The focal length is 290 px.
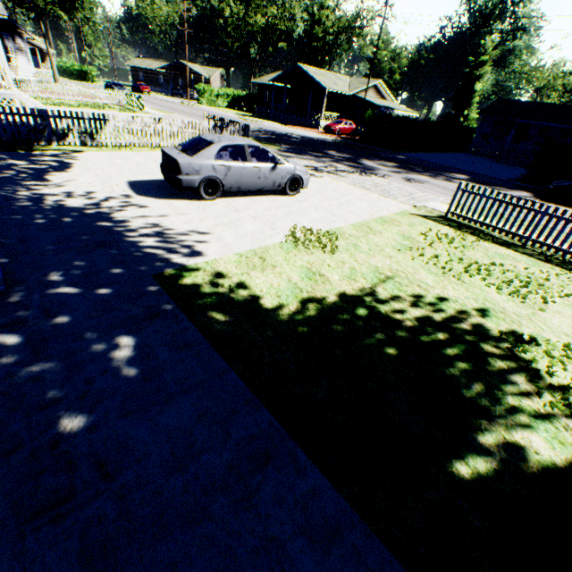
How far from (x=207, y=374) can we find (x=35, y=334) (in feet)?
7.31

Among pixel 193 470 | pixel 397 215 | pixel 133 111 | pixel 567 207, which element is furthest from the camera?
pixel 133 111

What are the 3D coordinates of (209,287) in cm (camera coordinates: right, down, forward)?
(-130, 2, 488)

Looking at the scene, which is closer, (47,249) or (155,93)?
(47,249)

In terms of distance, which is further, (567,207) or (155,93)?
(155,93)

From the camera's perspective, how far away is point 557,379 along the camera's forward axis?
4.13 metres

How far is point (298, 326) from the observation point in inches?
171

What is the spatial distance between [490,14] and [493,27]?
162 inches

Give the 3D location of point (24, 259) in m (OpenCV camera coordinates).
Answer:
(-4.41, -0.44, 4.82)

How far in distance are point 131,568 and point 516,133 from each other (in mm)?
48460

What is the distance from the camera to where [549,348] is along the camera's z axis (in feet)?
15.2

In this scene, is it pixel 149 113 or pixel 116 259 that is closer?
pixel 116 259

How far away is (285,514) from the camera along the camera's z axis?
235 centimetres

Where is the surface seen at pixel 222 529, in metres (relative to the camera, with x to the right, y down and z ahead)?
(-0.49, 1.89, 2.22)

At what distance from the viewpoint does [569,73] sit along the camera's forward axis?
6244cm

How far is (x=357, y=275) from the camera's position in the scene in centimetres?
591

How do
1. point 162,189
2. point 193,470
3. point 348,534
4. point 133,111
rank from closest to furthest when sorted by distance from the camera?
point 348,534 → point 193,470 → point 162,189 → point 133,111

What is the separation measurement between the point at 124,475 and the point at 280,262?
4287 mm

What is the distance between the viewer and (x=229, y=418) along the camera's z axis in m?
2.97

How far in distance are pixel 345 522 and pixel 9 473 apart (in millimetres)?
2781

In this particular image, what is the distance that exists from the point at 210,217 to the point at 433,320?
18.7ft

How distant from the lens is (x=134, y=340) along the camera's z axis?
368cm

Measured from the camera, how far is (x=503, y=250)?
838 centimetres
